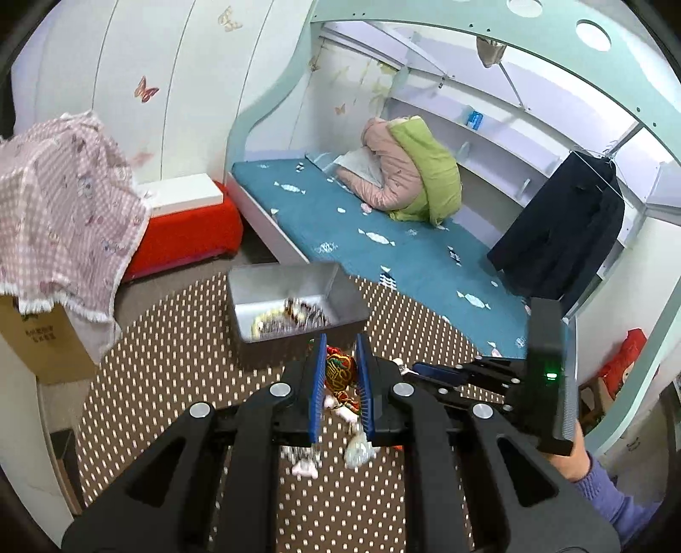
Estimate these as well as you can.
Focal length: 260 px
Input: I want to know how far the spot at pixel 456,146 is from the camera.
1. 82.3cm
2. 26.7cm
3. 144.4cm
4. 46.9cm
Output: 3
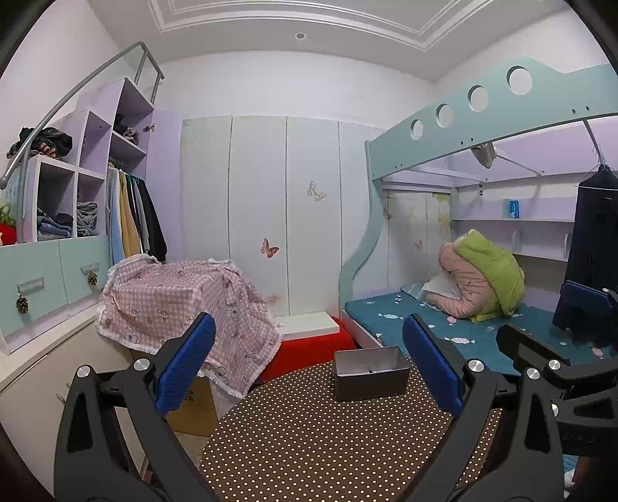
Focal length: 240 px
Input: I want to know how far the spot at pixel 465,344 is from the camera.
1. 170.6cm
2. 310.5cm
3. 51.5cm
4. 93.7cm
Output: 4
